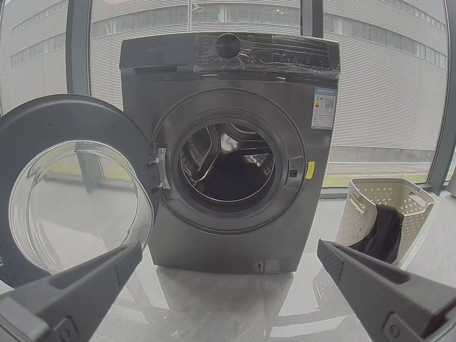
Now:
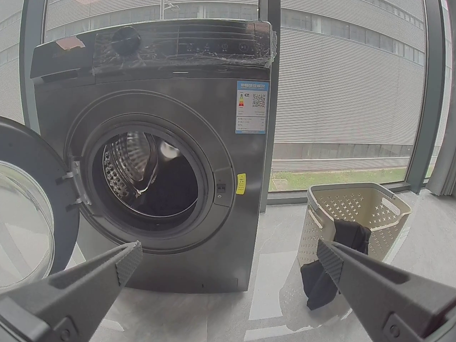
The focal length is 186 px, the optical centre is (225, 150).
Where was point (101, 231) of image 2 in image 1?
[173, 214]
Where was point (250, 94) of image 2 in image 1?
[324, 98]
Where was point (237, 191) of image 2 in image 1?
[307, 176]
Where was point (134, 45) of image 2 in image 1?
[236, 50]
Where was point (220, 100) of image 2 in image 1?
[302, 102]
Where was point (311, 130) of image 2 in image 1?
[345, 130]
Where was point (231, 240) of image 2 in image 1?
[294, 220]
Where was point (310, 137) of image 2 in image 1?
[343, 137]
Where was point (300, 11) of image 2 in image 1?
[338, 20]
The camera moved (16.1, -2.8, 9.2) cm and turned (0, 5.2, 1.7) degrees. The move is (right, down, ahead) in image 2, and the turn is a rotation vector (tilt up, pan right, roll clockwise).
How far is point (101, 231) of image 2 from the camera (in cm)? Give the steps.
Match in image 1: (173, 214)
Lens distortion: too large to triangulate
Estimated depth: about 46.9 cm
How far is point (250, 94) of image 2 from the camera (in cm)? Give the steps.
Match in image 1: (324, 98)
Lens distortion: too large to triangulate
Estimated depth: about 37.1 cm
